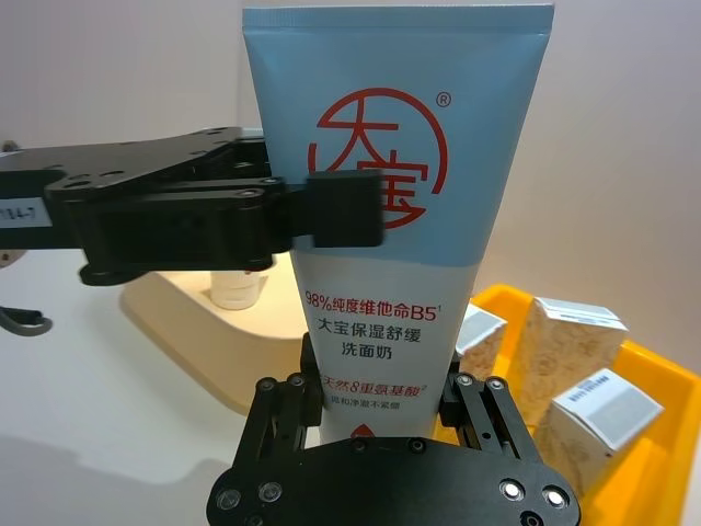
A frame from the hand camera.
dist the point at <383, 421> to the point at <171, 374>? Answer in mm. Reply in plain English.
The Euclidean distance from the point at <383, 421> to the point at <171, 374> measures 254 mm.
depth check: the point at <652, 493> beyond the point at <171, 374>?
no
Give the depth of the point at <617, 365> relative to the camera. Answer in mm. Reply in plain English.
Along the camera's viewing axis, the point at <617, 365> is 357 mm out.
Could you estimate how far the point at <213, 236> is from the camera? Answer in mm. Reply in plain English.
Along the camera's viewing axis, the point at <213, 236> is 100 mm out.
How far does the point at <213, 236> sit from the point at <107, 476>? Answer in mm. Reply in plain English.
The point at <107, 476> and the point at <213, 236> are 245 mm apart.
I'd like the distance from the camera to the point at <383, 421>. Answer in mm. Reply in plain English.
The z-distance from the camera to the point at <383, 421> is 149 mm.
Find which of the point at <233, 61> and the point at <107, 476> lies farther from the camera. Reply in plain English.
Between the point at <233, 61> and the point at <107, 476>, the one lying at greater depth is the point at <233, 61>.
